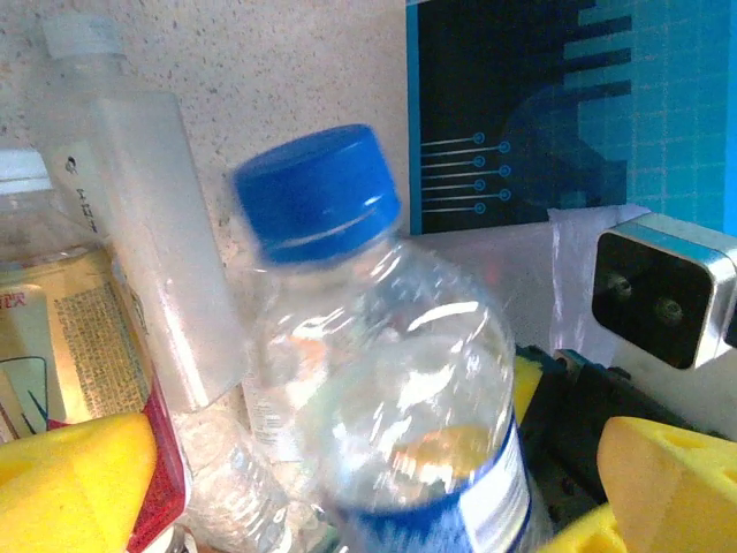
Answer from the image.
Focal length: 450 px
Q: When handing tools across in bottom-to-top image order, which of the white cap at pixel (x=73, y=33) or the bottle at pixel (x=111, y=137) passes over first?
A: The bottle.
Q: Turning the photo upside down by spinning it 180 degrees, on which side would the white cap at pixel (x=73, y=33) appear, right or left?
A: Right.
